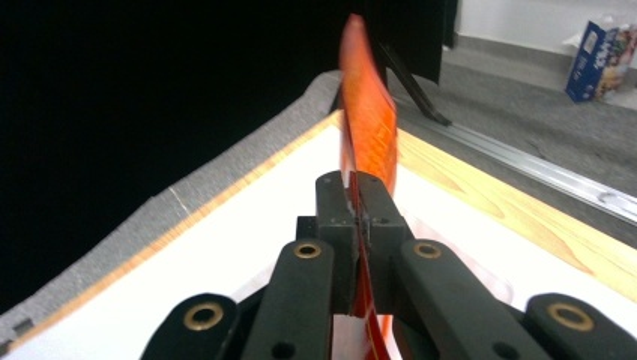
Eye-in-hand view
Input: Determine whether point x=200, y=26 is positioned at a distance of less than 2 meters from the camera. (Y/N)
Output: Y
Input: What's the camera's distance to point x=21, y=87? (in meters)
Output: 0.840 meters
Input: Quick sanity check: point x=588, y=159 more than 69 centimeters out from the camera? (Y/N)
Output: Y
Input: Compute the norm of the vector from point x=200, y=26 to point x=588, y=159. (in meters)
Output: 1.351 meters
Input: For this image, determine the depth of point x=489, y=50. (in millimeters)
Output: 1531 millimeters
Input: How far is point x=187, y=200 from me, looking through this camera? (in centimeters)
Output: 129.8 centimeters
